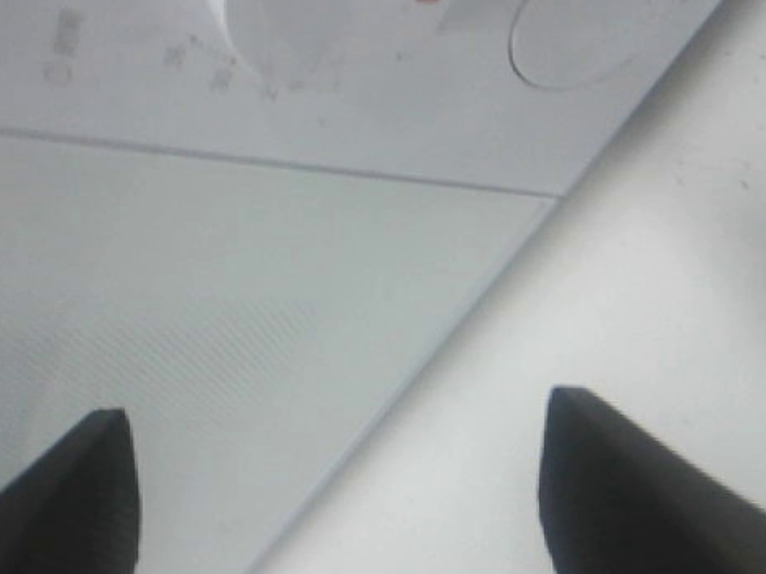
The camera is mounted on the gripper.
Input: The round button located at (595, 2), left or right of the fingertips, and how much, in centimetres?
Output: Right by 5.1 cm
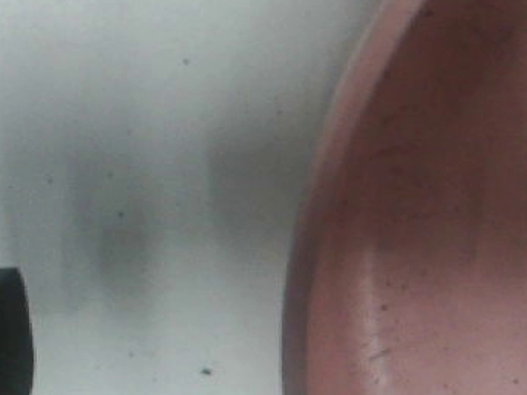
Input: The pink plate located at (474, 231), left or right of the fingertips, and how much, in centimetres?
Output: Right by 3.4 cm
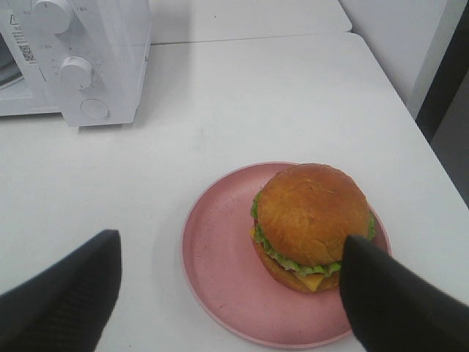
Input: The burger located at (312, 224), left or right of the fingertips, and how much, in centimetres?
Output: Right by 6.9 cm
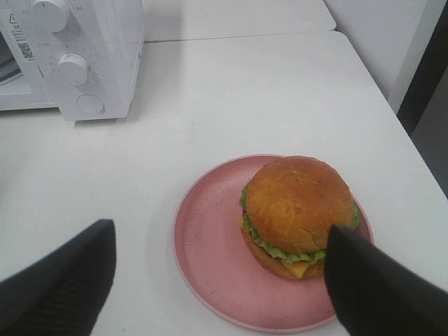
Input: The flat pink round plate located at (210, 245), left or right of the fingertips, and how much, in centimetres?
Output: Left by 1.1 cm
